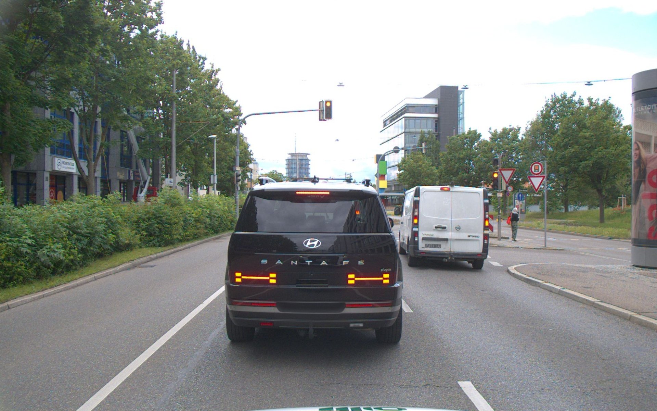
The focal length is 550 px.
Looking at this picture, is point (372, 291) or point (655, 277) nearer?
point (372, 291)

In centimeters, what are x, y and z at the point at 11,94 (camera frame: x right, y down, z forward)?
(-1092, -347, 1872)

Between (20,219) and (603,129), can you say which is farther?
(603,129)

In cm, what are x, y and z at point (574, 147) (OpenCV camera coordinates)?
(1937, -417, 4449)

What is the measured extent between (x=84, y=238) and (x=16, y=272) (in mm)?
2530

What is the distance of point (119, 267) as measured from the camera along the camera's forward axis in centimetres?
1332

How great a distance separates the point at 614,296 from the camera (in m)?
8.94

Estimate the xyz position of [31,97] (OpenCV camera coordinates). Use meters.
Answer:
(-11.34, -3.75, 20.74)

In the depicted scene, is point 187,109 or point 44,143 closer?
point 44,143

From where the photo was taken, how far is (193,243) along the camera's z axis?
20165mm

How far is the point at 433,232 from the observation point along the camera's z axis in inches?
513

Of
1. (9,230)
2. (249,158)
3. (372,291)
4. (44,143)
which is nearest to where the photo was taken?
(372,291)

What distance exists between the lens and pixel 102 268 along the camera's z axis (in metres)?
12.9

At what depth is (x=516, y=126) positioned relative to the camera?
5996cm

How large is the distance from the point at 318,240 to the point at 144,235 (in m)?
13.3

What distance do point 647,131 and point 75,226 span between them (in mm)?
13968

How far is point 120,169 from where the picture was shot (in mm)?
42964

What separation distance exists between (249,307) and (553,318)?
4.52m

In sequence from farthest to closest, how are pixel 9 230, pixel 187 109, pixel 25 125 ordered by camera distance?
pixel 187 109 > pixel 25 125 > pixel 9 230

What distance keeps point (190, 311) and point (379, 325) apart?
3.70m

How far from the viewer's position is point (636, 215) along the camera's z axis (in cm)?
1450

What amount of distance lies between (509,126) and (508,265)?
49819 millimetres

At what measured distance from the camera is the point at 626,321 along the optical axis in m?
7.48
